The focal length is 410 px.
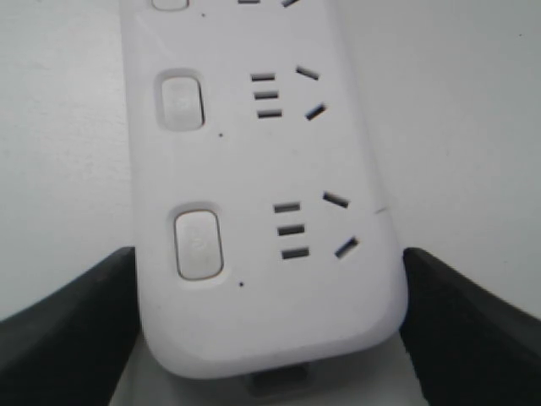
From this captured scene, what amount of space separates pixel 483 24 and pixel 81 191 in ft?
0.568

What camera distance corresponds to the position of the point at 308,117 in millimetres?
113

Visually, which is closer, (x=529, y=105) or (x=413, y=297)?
(x=413, y=297)

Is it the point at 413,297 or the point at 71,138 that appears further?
the point at 71,138

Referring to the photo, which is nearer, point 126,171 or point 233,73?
point 233,73

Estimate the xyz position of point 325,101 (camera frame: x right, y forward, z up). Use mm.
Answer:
(15, 114, 23)

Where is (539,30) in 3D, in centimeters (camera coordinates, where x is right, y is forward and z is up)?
(11.7, 18.1, 6.6)

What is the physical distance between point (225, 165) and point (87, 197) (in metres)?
0.058

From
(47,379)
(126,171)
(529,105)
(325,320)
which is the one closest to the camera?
(47,379)

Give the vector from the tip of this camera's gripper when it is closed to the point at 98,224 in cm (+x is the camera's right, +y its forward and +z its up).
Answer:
(-5.6, 1.4, 1.9)

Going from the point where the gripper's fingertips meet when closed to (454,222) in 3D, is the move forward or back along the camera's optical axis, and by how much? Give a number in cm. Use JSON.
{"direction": "forward", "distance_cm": 2.7}

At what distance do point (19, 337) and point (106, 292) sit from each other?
0.025 meters

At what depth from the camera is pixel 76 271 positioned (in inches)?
5.04

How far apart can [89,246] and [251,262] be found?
6.2 cm

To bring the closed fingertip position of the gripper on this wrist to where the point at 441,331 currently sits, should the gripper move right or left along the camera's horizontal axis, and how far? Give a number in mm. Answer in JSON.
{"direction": "right", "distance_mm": 38}

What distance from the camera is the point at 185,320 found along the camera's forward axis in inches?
3.62

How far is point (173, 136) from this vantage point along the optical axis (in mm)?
105

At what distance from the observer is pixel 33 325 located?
3.00 inches

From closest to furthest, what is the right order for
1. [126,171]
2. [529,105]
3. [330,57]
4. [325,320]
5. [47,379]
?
[47,379] < [325,320] < [330,57] < [126,171] < [529,105]

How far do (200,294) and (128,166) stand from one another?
6.5cm

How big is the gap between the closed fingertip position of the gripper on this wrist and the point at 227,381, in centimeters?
2.9

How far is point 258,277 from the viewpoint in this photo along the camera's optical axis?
0.096m

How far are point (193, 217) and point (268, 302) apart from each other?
0.026 m

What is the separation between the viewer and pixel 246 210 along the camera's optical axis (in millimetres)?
101

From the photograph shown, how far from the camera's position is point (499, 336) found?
75mm

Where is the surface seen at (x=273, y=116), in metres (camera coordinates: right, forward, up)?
(0.001, 0.112, 0.018)

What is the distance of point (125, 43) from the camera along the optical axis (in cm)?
11.6
